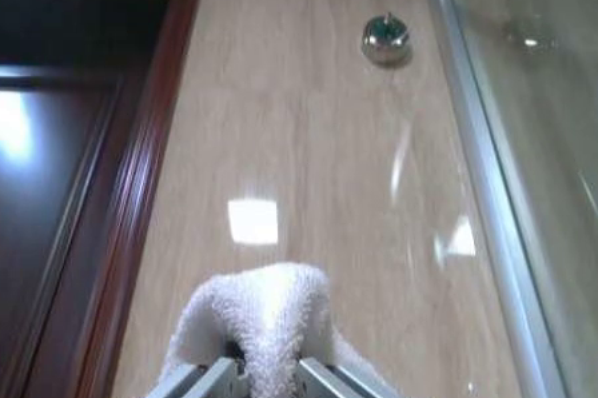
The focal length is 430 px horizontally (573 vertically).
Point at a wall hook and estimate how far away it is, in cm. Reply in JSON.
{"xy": [386, 36], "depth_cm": 83.3}
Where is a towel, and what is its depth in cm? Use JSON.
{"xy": [262, 311], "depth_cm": 20.3}
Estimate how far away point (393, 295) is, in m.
0.589
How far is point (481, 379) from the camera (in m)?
0.524
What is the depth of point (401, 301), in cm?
58.5
